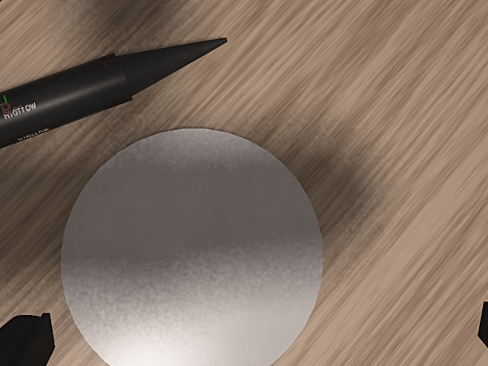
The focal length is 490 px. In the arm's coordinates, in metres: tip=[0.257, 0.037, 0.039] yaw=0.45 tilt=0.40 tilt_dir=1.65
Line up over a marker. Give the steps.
Marker: at (72, 95)
Where the gripper would land: (211, 275)
Error right in the image ≈ -0.049 m
Error up in the image ≈ 0.065 m
Image right, in the arm's axes = (cos(yaw), sin(yaw)) = (cos(0.45), sin(0.45)) = (0.900, 0.435)
Image up, in the arm's axes = (-sin(yaw), cos(yaw)) = (-0.435, 0.900)
Move = error right × image right + error up × image up = -0.049 × (0.900, 0.435) + 0.065 × (-0.435, 0.900) = (-0.072, 0.037) m
Goal = tip + move = (0.257, 0.037) + (-0.072, 0.037) = (0.185, 0.074) m
Length of the move = √((-0.072)² + 0.037²) = 0.081 m
Lined up to begin with (within 0.02 m)? 0.081 ≥ 0.02, so no
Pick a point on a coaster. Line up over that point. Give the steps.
Coaster: at (192, 260)
Where the gripper would land: (211, 275)
Error right in the image ≈ -0.007 m
Error up in the image ≈ 0.006 m
Image right, in the arm's axes = (cos(yaw), sin(yaw)) = (cos(0.45), sin(0.45)) = (0.900, 0.435)
Image up, in the arm's axes = (-sin(yaw), cos(yaw)) = (-0.435, 0.900)
Move = error right × image right + error up × image up = -0.007 × (0.900, 0.435) + 0.006 × (-0.435, 0.900) = (-0.009, 0.002) m
Goal = tip + move = (0.257, 0.037) + (-0.009, 0.002) = (0.248, 0.039) m
Length of the move = √((-0.009)² + 0.002²) = 0.009 m
Lined up to begin with (within 0.02 m)? 0.009 < 0.02, so yes
